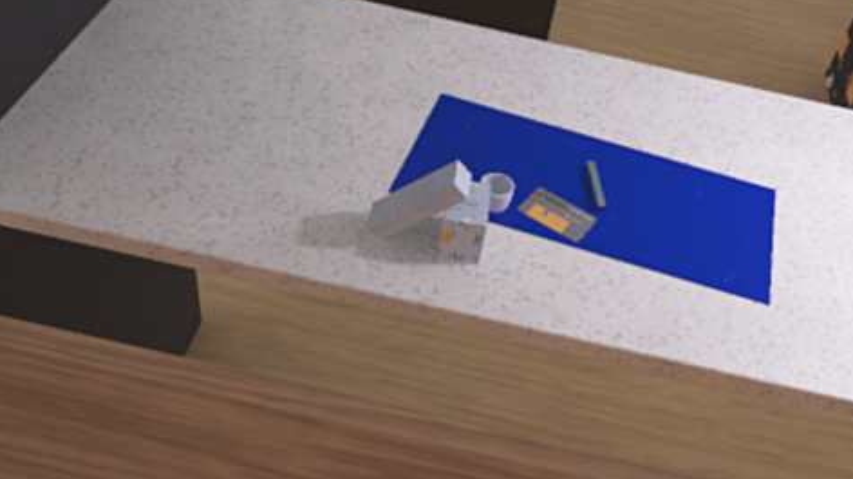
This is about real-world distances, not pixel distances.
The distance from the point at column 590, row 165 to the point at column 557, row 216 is 10 cm.
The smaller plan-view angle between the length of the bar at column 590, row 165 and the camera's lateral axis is 87°.
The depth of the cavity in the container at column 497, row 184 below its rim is 3 cm.
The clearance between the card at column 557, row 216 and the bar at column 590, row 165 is 1 cm.
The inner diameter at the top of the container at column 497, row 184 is 4 cm.
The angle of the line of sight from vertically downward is 45°.
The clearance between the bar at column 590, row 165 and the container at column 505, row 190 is 11 cm.
